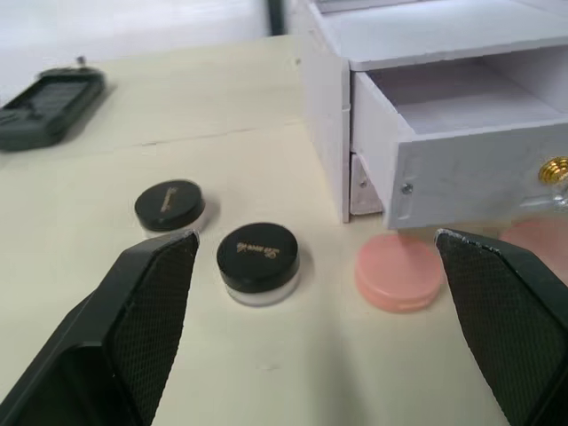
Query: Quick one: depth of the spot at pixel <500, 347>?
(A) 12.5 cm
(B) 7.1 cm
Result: (B)
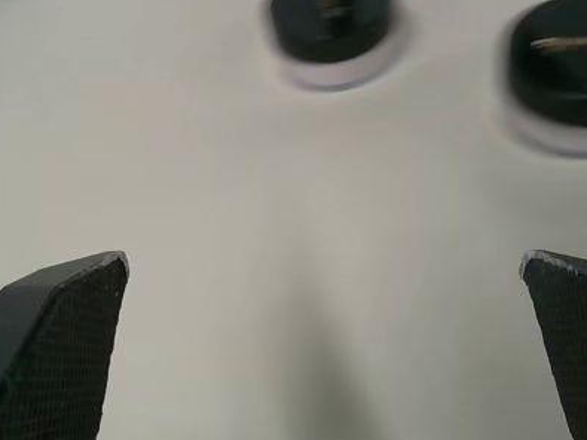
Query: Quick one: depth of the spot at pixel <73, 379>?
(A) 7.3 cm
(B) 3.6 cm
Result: (A)
